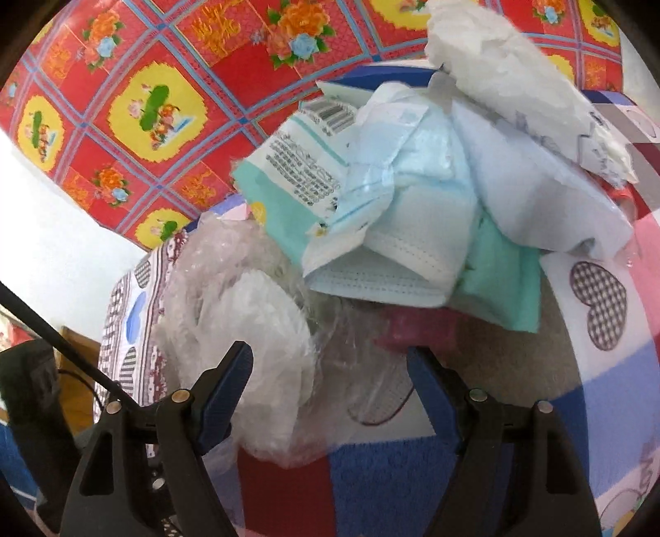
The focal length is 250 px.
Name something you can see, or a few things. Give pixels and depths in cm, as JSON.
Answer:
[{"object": "bubble wrap", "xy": [256, 313], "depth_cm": 13.0}, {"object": "face mask", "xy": [392, 256], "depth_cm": 8.0}]

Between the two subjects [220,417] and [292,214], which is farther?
[292,214]

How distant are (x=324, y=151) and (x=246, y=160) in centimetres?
5.2

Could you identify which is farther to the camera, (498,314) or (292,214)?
(292,214)

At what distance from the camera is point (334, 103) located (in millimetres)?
148

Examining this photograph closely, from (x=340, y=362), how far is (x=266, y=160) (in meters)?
0.127

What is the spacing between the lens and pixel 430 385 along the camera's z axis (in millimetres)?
83

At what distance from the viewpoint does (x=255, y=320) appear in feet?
0.423

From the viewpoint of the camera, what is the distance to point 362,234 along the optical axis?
0.088m

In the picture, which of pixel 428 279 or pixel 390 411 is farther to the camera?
pixel 390 411

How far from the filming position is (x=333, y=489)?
108 millimetres

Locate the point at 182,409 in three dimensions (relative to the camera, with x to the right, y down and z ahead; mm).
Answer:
(-49, 43, 64)

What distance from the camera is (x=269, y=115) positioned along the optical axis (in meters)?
0.217

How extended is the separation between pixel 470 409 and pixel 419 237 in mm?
60

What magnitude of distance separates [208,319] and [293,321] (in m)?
0.062

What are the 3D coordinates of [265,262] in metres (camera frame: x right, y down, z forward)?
(-0.038, -0.008, 0.145)

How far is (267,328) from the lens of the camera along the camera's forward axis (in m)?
0.126

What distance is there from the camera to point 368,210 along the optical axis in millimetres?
94
